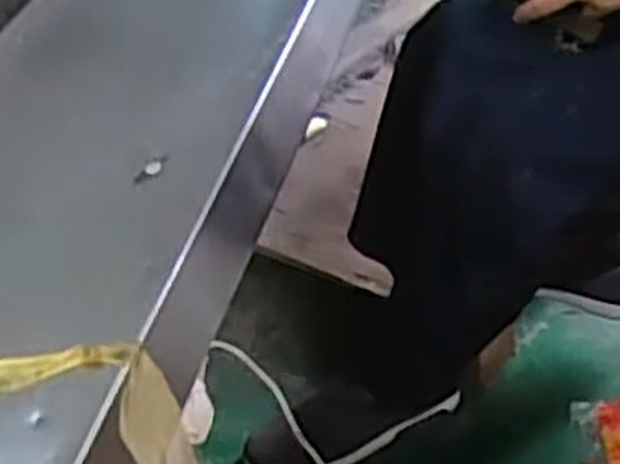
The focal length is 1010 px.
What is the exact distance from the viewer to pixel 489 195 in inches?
36.45

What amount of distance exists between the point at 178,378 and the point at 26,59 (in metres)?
0.257

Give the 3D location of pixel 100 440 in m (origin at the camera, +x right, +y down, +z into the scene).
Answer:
(-0.087, 0.090, 0.462)

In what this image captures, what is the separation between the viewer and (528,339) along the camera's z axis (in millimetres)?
1347

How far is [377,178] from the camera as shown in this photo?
1.032m

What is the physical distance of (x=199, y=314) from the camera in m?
0.795

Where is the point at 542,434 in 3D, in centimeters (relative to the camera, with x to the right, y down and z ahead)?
(28.7, 25.3, 122.9)

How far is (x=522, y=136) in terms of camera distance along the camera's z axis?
34.25 inches

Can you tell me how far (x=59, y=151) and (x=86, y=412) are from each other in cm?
30.9

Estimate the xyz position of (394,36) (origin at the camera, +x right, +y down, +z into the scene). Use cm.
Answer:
(14.8, -33.8, 176.4)

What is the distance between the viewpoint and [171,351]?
78.1 cm

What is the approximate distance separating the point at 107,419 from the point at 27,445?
32mm

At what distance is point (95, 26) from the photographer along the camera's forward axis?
2.673 ft

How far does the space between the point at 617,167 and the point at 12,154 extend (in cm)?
48.1

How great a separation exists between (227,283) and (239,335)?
69.5cm

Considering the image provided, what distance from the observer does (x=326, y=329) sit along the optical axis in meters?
1.375

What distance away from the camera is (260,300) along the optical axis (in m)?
1.455

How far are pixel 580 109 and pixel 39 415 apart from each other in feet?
1.803
